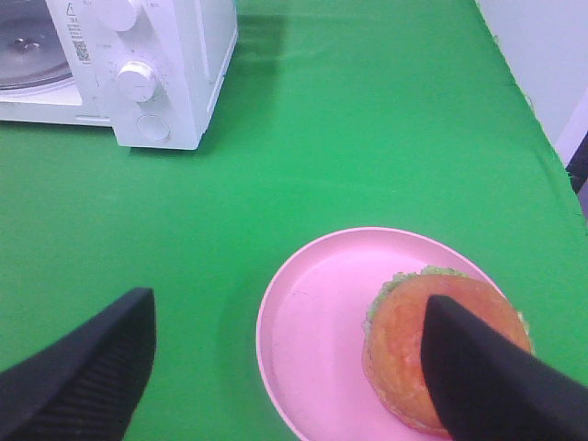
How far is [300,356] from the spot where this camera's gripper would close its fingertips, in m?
0.244

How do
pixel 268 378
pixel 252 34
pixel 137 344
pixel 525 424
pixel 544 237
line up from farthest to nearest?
1. pixel 252 34
2. pixel 544 237
3. pixel 268 378
4. pixel 137 344
5. pixel 525 424

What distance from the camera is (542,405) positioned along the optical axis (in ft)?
0.244

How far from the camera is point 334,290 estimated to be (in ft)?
1.277

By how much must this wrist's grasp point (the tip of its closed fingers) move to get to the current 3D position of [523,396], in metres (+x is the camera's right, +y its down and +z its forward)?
(0.039, 0.002, -0.041)

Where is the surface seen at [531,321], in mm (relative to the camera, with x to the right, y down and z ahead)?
(195, 96, 382)

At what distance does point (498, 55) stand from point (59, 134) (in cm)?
61.4

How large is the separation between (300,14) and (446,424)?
77.5 centimetres

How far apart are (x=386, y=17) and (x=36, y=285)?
65.4 centimetres

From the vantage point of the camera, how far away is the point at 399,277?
338mm

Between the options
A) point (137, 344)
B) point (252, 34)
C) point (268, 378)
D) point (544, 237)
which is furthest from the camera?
point (252, 34)

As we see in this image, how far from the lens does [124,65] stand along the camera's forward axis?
0.454 metres

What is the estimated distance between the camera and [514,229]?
0.454 m

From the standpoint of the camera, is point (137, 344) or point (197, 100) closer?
point (137, 344)

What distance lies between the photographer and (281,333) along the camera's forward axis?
0.360 meters

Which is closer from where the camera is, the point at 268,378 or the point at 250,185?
the point at 268,378

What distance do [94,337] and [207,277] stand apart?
1.081 ft

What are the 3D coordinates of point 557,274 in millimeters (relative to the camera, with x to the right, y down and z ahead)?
(236, 63, 416)

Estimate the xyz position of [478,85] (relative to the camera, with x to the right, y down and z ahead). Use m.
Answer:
(0.252, -0.162, 0.634)

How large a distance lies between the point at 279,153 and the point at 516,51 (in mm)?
382

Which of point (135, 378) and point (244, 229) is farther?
point (244, 229)

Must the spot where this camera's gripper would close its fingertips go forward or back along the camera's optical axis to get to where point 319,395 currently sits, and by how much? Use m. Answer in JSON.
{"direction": "forward", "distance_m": 0.209}

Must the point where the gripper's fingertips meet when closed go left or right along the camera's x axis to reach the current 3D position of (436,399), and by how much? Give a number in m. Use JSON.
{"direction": "right", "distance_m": 0.035}

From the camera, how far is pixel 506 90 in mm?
625

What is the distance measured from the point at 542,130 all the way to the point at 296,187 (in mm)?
315

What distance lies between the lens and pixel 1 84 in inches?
19.20

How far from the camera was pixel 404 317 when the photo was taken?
290mm
